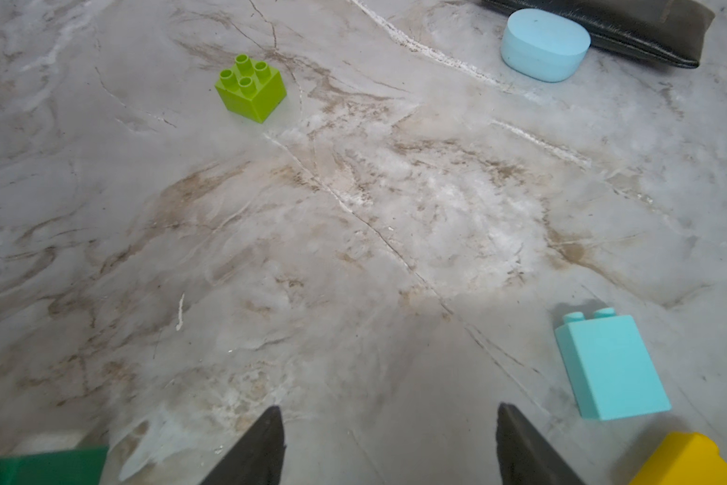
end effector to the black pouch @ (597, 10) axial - 21.9 cm
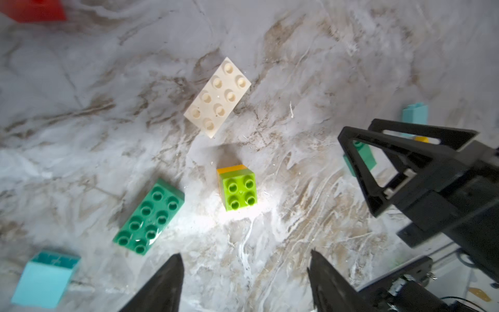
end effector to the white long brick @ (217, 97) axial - 10.8 cm
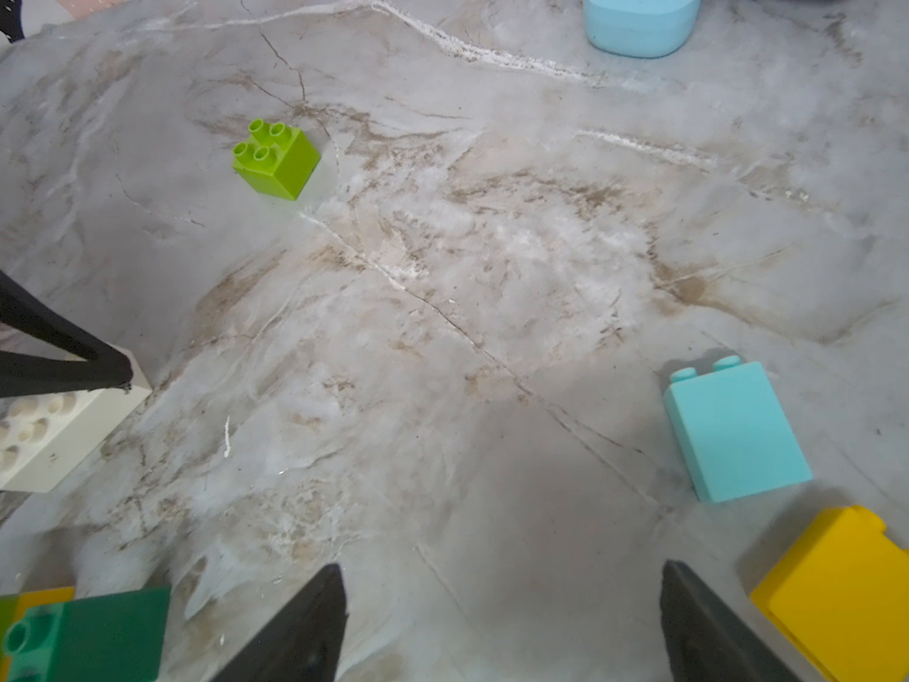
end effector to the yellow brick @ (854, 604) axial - 1.1 cm
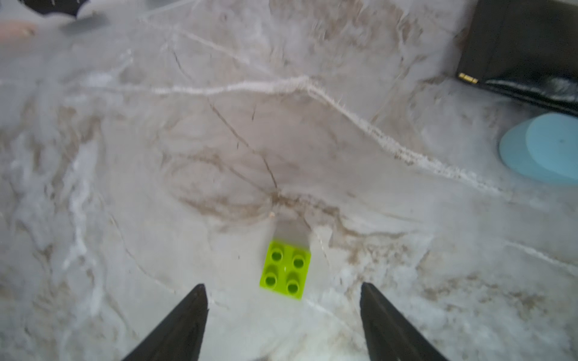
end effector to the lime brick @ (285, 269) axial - 4.1 cm
